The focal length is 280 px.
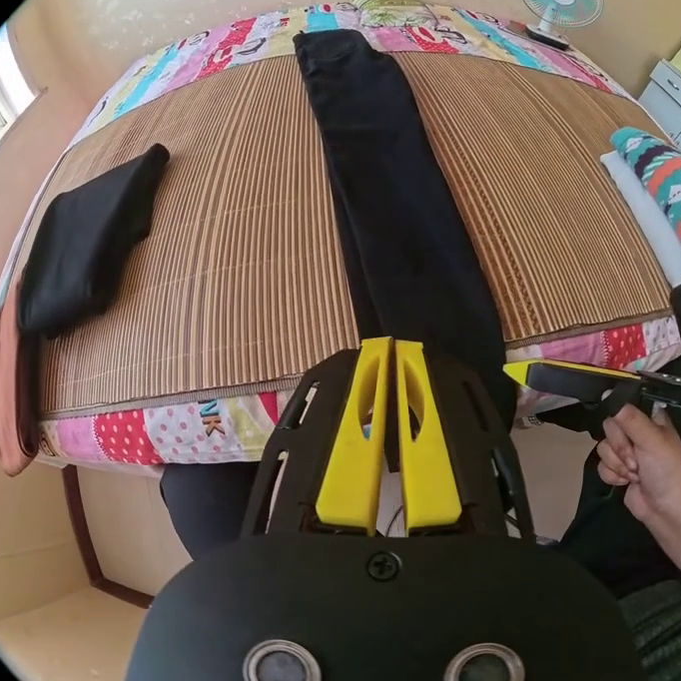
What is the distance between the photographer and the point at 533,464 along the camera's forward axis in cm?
85.8

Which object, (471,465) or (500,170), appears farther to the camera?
(500,170)

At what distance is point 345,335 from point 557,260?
0.338 m

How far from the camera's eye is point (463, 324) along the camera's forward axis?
318 mm

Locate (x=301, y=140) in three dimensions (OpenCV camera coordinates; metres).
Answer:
(-0.088, -0.367, 0.452)

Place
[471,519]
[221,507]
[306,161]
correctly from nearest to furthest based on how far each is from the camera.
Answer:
[471,519] < [221,507] < [306,161]

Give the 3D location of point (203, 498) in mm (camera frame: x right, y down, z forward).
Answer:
(-187, 200, 316)

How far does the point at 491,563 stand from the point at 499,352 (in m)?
0.309

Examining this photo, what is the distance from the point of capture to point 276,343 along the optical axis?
33.7 cm

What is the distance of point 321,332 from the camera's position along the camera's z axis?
337mm

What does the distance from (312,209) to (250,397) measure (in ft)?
0.901

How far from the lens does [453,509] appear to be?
5.7 cm

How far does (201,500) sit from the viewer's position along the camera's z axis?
0.315 metres

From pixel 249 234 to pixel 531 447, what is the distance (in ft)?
3.769

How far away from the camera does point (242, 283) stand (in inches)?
14.41

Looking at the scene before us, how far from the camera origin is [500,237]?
1.160 ft

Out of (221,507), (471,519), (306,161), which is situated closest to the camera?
(471,519)

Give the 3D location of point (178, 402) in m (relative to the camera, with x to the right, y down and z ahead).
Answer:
(-0.208, 0.075, 0.326)

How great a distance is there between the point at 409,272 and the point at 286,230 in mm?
186

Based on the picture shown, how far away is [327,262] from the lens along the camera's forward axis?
36.4 centimetres

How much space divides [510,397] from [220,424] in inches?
14.00

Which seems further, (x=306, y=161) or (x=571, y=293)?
(x=306, y=161)

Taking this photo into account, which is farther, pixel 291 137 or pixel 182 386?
pixel 291 137
